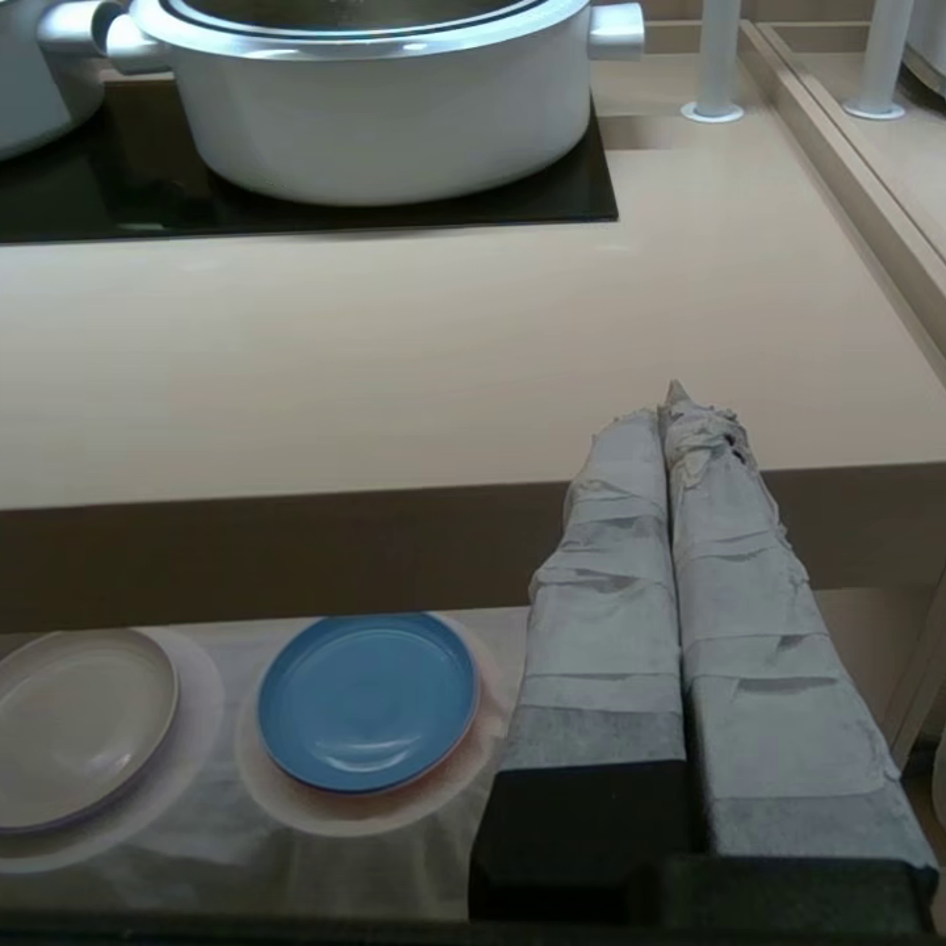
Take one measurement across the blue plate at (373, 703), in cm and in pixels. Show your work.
Physical size ~ 19.3 cm
Opposite edges: (258, 708), (476, 699)
Size in the image = sqrt((476 - 258)**2 + (708 - 699)**2) = 218 px
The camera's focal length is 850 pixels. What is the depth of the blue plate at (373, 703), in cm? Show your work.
Depth = focal length * physical size / size in the image = 850 * 19.3 / 218 = 75.3 cm
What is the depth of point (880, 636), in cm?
56.4
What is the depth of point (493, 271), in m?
0.540
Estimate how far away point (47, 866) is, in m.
0.671
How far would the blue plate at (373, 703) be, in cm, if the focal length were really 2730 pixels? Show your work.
Depth = focal length * physical size / size in the image = 2730 * 19.3 / 218 = 241.7 cm
